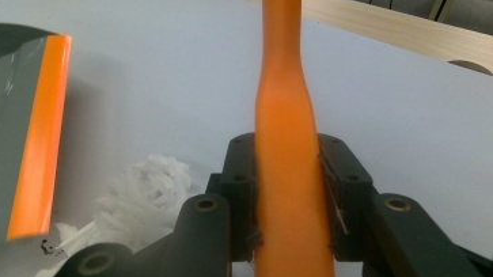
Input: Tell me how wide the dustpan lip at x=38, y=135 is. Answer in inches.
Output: I'd put it at 0.8 in.
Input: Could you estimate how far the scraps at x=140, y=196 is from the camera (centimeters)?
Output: It's roughly 19.5 cm from the lens.
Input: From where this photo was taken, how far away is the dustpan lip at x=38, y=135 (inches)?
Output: 7.3 in or so.
